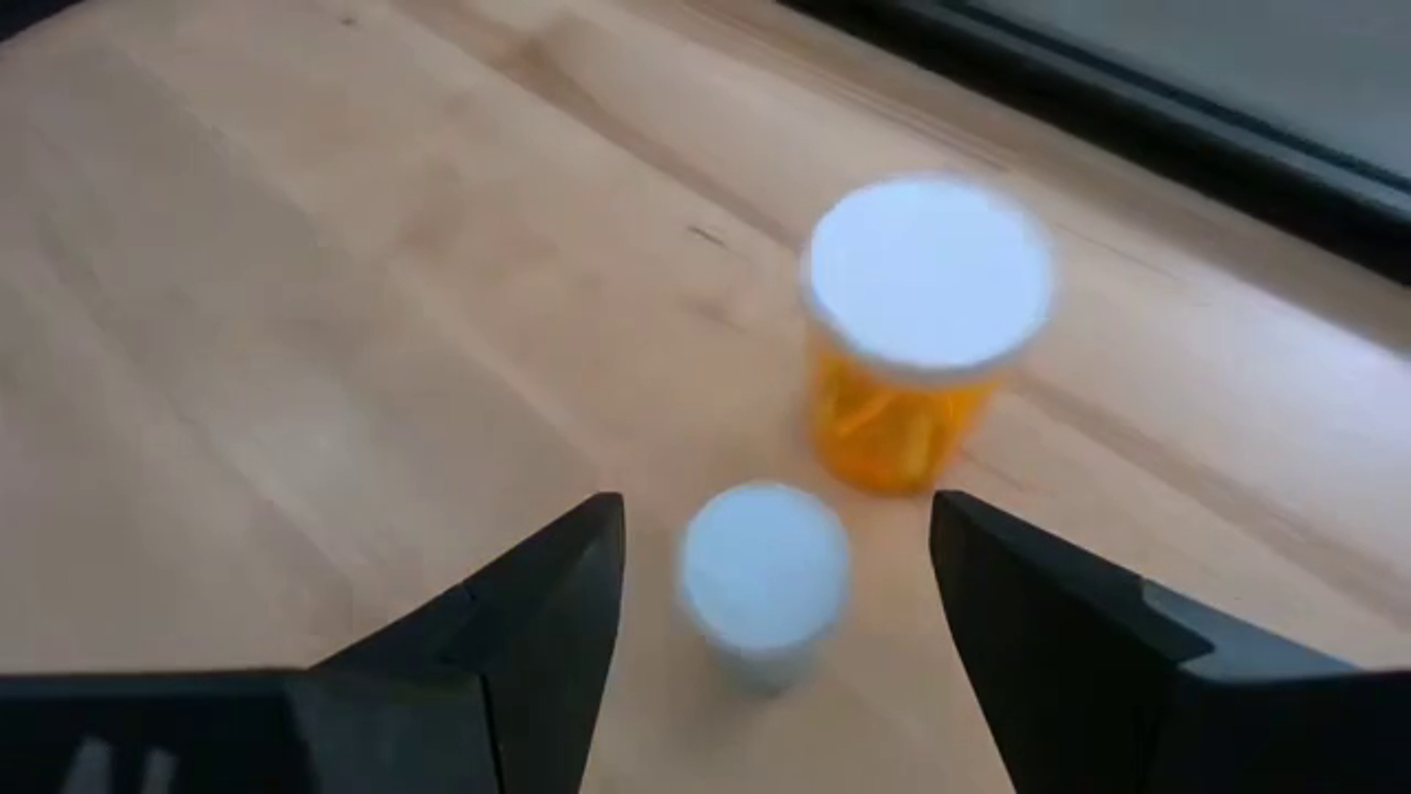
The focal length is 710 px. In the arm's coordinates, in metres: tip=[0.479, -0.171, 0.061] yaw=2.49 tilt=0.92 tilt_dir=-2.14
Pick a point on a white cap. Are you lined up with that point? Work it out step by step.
White cap: at (927, 331)
Spot straight below the gripper: (796, 623)
Gap right in the picture ≈ 0.025 m
Gap up in the picture ≈ 0.033 m
Picture right, in the arm's axes = (cos(yaw), sin(yaw)) = (cos(2.49), sin(2.49)) = (-0.795, 0.606)
Picture up, in the arm's axes = (-sin(yaw), cos(yaw)) = (-0.606, -0.795)
Move = gap right × picture right + gap up × picture up = 0.025 × (-0.795, 0.606) + 0.033 × (-0.606, -0.795) = (-0.040, -0.011) m
New position = tip + move = (0.479, -0.171) + (-0.040, -0.011) = (0.439, -0.182) m
Length of the move = √((-0.040)² + (-0.011)²) = 0.041 m
Lined up (within 0.02 m)? 0.041 ≥ 0.02, so no
